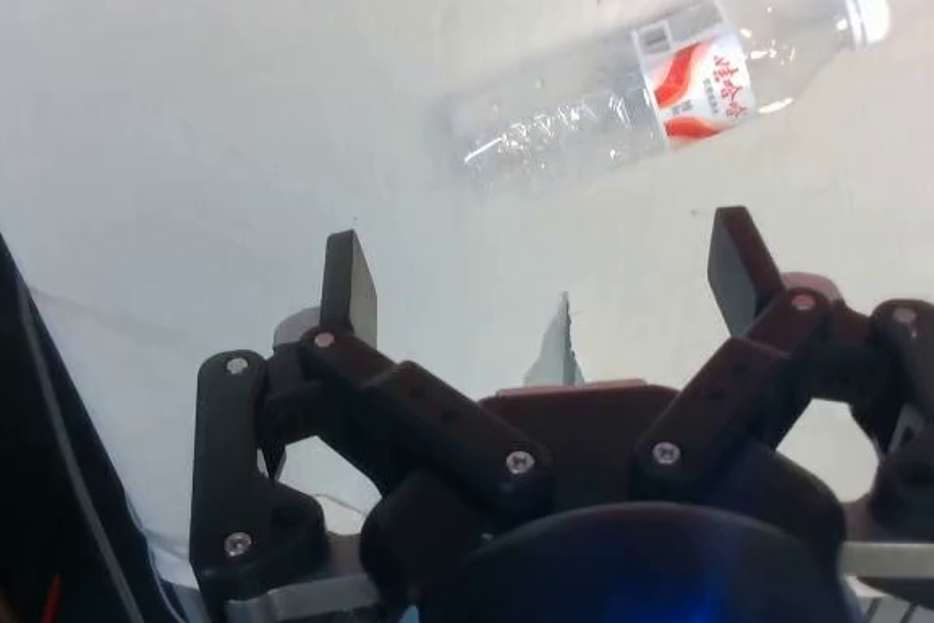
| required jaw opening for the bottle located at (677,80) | 7 cm. |
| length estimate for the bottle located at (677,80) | 24 cm. |
